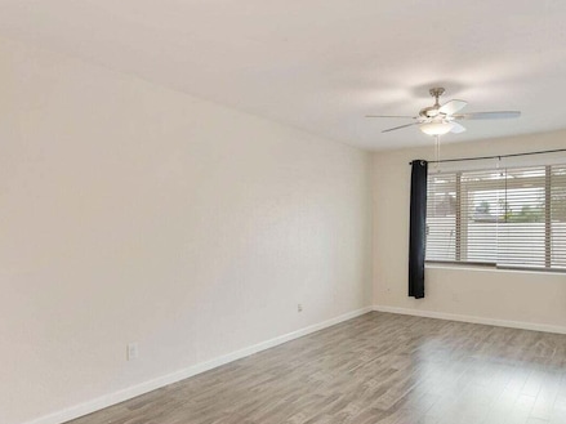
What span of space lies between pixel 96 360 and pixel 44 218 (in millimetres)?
1121

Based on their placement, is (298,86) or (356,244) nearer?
(298,86)

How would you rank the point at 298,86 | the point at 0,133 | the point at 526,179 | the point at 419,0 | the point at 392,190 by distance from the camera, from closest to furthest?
the point at 419,0 → the point at 0,133 → the point at 298,86 → the point at 526,179 → the point at 392,190

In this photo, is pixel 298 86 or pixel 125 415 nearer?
pixel 125 415

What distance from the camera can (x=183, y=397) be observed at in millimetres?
3430

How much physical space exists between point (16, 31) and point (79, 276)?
1.66 m

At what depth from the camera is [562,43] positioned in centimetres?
282

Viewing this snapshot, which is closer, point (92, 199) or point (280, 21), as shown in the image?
point (280, 21)

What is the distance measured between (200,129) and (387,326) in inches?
143

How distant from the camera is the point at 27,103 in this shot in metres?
2.96

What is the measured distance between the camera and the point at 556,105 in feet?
13.9

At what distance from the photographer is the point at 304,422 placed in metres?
2.96

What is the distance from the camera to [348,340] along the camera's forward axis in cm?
508

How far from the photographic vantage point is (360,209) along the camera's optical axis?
22.0 ft

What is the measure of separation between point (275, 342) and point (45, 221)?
284 cm

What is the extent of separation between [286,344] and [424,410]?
2.08m

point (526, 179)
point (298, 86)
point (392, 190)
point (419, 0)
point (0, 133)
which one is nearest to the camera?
point (419, 0)

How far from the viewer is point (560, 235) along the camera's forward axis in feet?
17.9

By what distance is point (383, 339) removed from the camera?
5.13 meters

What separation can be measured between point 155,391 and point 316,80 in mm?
2919

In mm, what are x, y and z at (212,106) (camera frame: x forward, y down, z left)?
(4273, -1032, 690)

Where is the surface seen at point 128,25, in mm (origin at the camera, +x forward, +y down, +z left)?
(2711, -1146, 947)

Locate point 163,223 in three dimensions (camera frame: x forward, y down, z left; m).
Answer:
(3.77, 0.10, 1.04)
